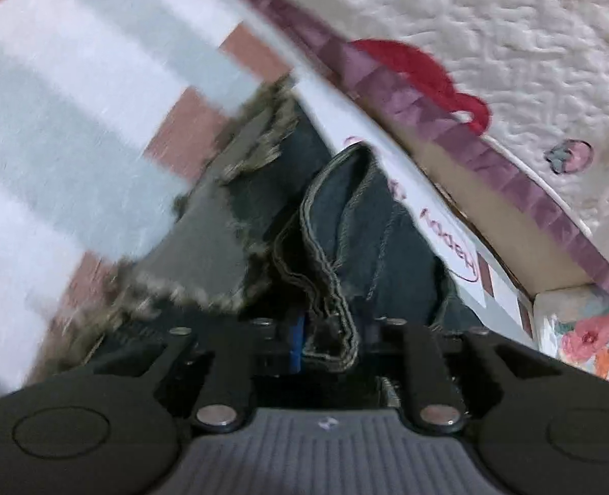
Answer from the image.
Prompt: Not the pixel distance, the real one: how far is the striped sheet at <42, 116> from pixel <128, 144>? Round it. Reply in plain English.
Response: Roughly 0.05 meters.

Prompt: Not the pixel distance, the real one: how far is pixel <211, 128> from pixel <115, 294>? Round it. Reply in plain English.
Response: Roughly 0.12 meters.

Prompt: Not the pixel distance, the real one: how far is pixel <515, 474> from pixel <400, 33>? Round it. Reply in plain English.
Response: Roughly 0.39 meters.

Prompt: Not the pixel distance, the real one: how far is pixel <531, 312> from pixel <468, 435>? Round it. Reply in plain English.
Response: Roughly 0.73 meters.

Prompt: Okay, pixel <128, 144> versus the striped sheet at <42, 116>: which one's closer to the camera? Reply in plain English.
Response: That would be the striped sheet at <42, 116>.

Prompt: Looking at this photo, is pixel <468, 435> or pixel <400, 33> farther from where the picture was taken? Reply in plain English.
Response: Pixel <400, 33> is the farther one.

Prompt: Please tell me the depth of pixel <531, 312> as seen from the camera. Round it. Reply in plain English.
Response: Close to 0.65 meters.

